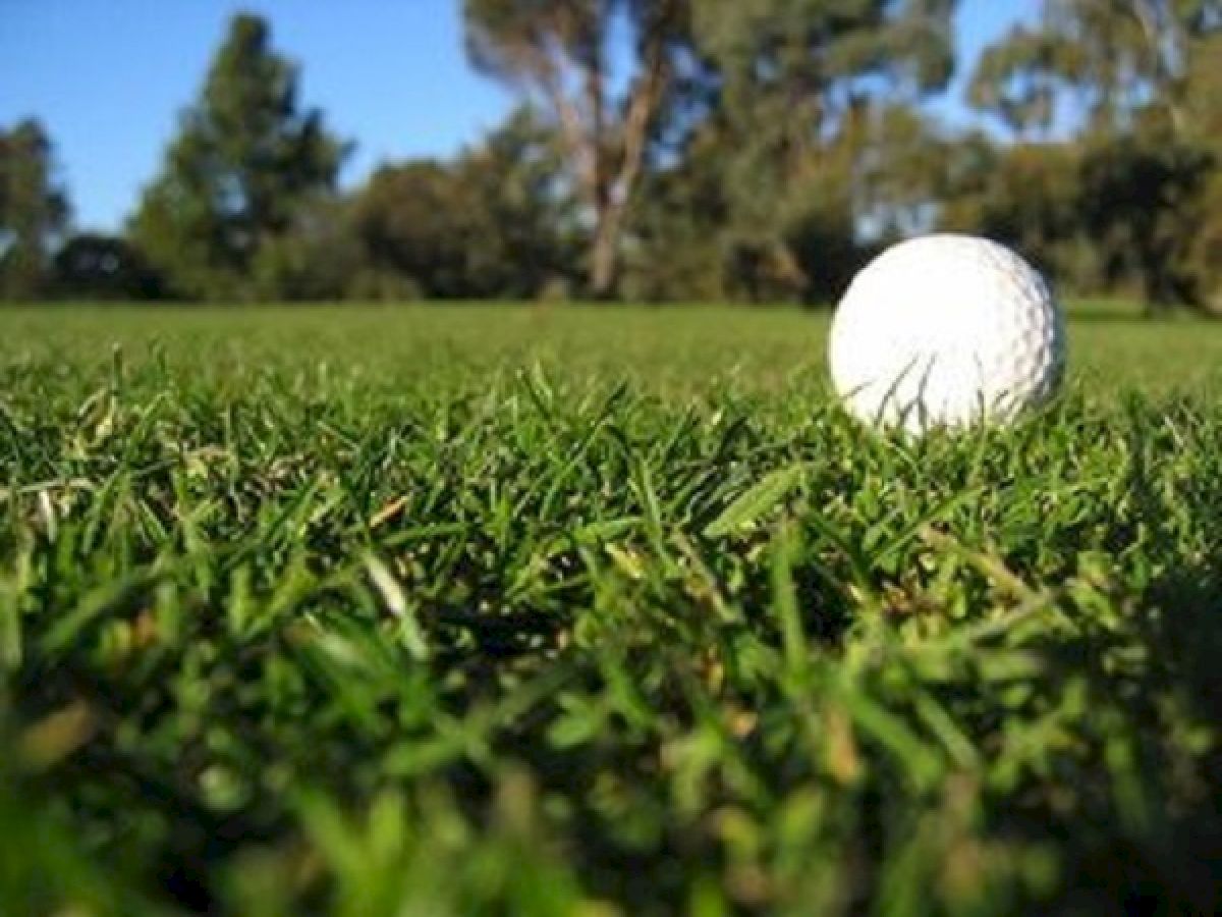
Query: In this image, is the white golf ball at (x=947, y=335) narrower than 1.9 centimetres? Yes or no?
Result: No
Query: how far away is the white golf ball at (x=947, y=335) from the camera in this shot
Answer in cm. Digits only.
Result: 41.9
